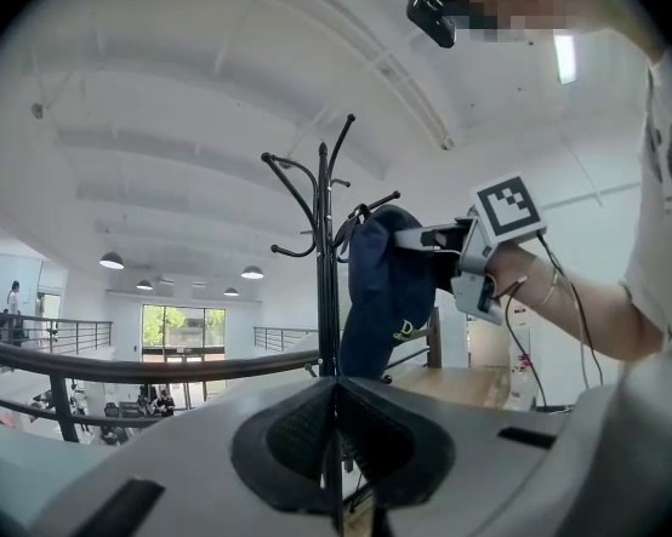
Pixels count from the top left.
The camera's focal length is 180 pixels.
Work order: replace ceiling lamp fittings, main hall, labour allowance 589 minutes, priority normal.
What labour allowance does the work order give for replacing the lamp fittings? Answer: 589 minutes
What distance separates the surface at (225, 221) from the camera (m)? Answer: 3.9 m
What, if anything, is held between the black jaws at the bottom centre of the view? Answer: Nothing is clearly held in them; the jaws look open, with a coat stand beyond them.
Which has the larger distance to the camera, the surface at (312, 165) or the pole located at (324, 255)? Answer: the surface at (312, 165)
What's the depth of the surface at (250, 125) in this frame (m)? Answer: 2.1 m
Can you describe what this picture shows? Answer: A wide-angle view of a bright, white-ceilinged indoor space with railings, where a person's arm fitted with a wired device reaches toward a dark blue item on a black coat stand.
Need the farther of the surface at (488, 354) and the surface at (411, 280) from the camera. Answer: the surface at (488, 354)
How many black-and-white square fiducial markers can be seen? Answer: One
